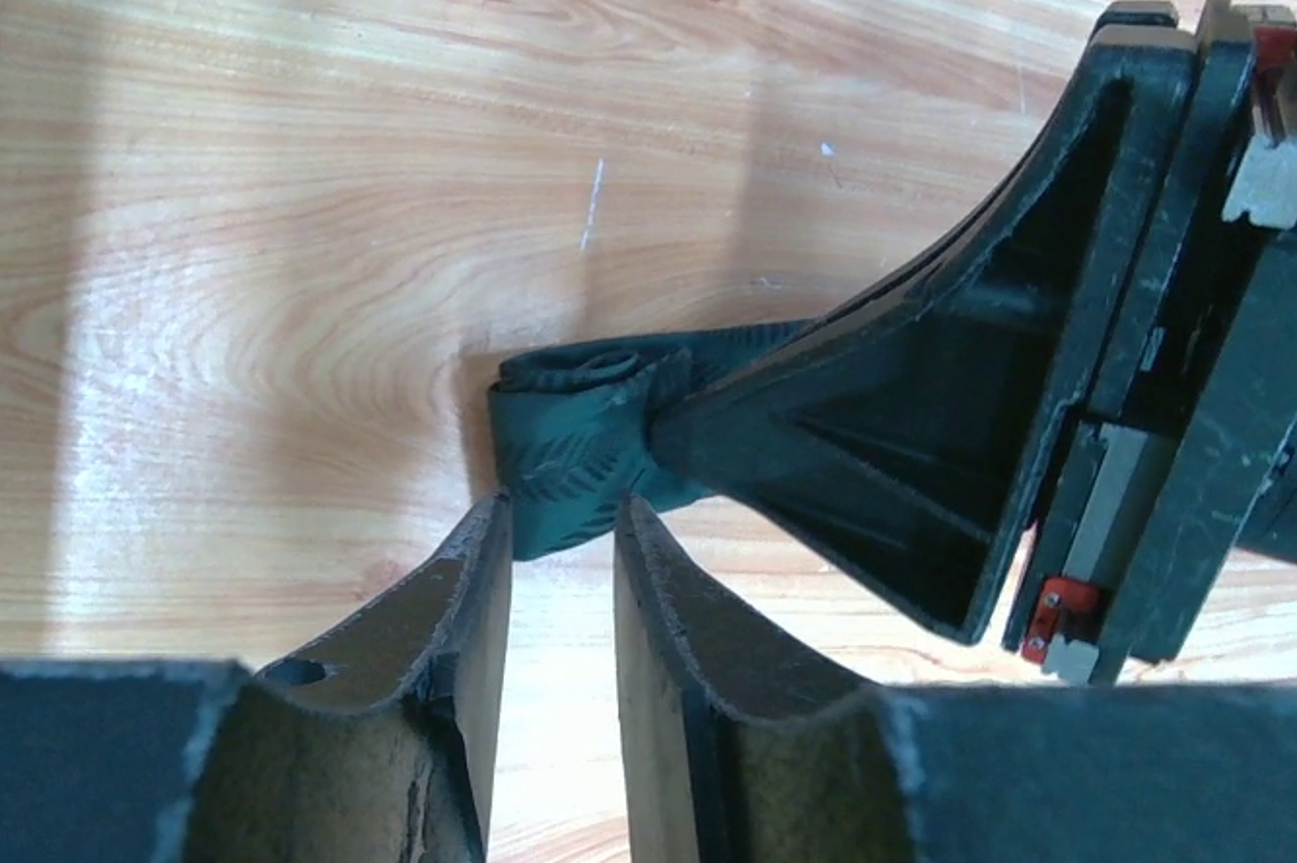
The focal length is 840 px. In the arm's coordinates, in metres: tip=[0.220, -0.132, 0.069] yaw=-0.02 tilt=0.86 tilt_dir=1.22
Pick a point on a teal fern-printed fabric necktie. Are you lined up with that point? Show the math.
Teal fern-printed fabric necktie: pixel (576, 397)
Going straight down, the gripper lands at: (476, 462)
Offset right in the image ≈ 0.017 m
Offset up in the image ≈ 0.017 m
Image right, in the arm's axes = (cos(yaw), sin(yaw)) = (cos(-0.02), sin(-0.02)) = (1.000, -0.020)
Image up, in the arm's axes = (-sin(yaw), cos(yaw)) = (0.020, 1.000)
Move = offset right * image right + offset up * image up = 0.017 * (1.000, -0.020) + 0.017 * (0.020, 1.000) = (0.017, 0.017) m
Target = tip + move = (0.220, -0.132) + (0.017, 0.017) = (0.237, -0.115) m
Distance to move = sqrt(0.017^2 + 0.017^2) = 0.024 m
Lined up (within 0.02 m)? 0.024 >= 0.02, so no
